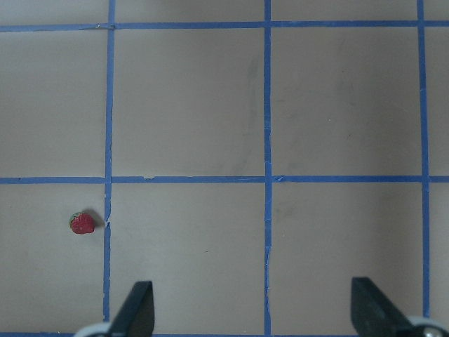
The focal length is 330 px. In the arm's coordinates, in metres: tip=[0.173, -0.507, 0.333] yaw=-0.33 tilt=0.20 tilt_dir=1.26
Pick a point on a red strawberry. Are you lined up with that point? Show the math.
Red strawberry: at (81, 221)
Spot straight below the gripper: (237, 228)
Offset right in the picture ≈ -0.225 m
Offset up in the picture ≈ 0.017 m
Picture right, in the arm's axes = (cos(yaw), sin(yaw)) = (cos(-0.33), sin(-0.33)) = (0.946, -0.324)
Picture up, in the arm's axes = (-sin(yaw), cos(yaw)) = (0.324, 0.946)
Move = offset right · picture right + offset up · picture up = -0.225 · (0.946, -0.324) + 0.017 · (0.324, 0.946) = (-0.207, 0.089) m
New position = tip + move = (0.173, -0.507) + (-0.207, 0.089) = (-0.034, -0.418) m
Length of the move = √((-0.207)² + 0.089²) = 0.225 m
Lined up (within 0.02 m)? 0.225 ≥ 0.02, so no
